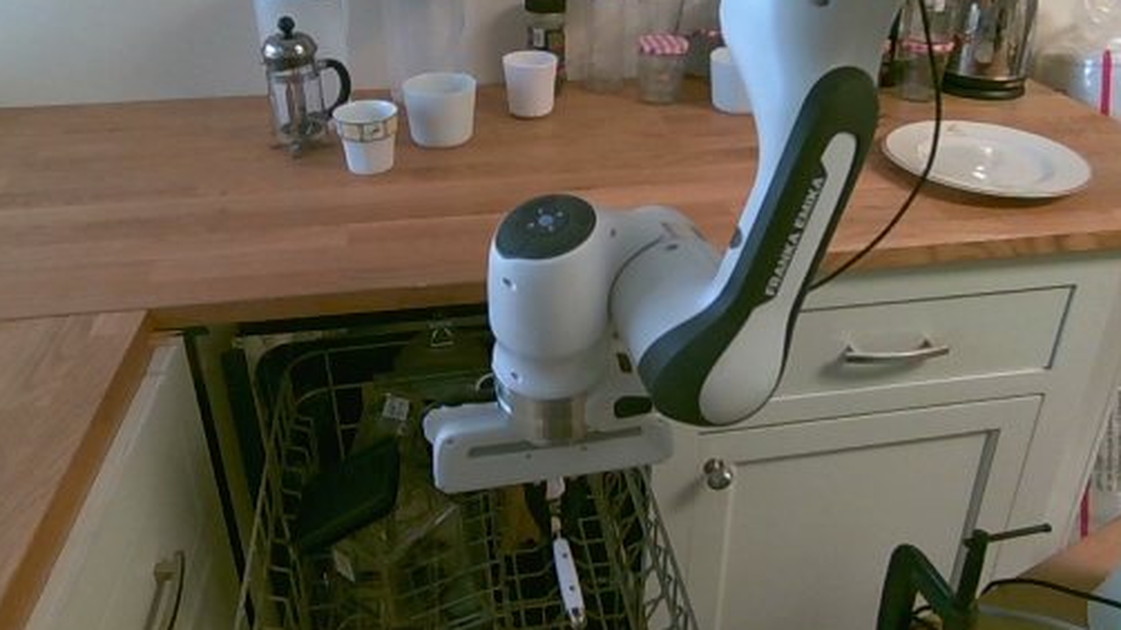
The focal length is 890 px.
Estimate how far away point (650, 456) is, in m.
0.742
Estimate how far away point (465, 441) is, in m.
0.701
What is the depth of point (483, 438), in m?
0.702
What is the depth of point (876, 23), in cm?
55.4
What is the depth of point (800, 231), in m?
0.557
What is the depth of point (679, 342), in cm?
57.7
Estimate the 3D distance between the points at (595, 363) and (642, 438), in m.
0.109
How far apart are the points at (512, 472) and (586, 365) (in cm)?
13.9
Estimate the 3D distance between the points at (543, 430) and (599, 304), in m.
0.116
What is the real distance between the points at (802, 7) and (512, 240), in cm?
24.2
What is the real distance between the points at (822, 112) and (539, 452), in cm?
36.2
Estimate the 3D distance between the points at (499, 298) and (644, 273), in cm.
10.4
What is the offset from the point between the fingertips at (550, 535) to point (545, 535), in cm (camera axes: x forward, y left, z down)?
-1.9, 0.4, -0.7
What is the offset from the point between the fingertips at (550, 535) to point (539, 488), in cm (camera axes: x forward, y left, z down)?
-5.4, 0.9, -6.1
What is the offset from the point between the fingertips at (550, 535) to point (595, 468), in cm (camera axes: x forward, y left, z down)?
-6.9, -3.7, -8.2
